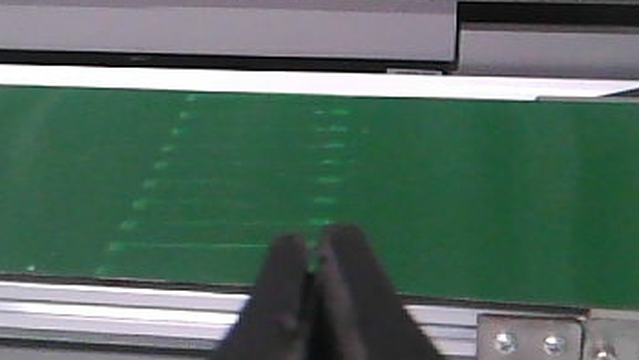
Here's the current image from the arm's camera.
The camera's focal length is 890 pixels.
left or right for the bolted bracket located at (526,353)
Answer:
right
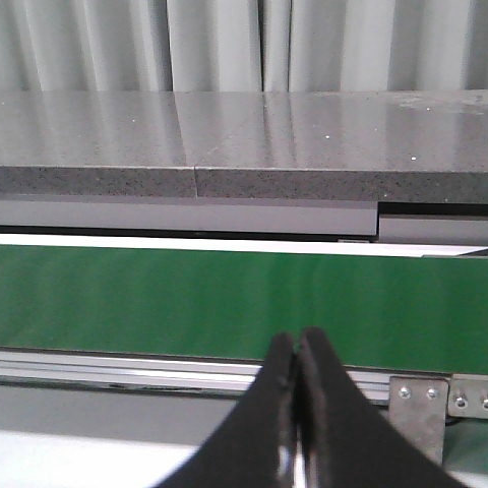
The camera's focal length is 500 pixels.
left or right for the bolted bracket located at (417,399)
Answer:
right
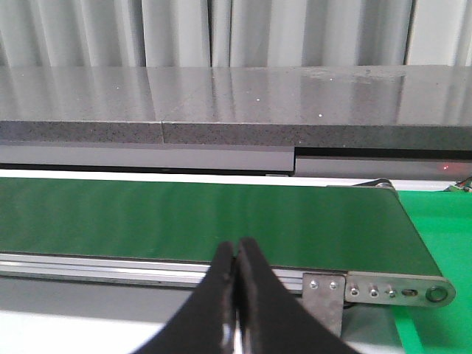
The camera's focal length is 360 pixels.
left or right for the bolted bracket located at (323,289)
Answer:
right
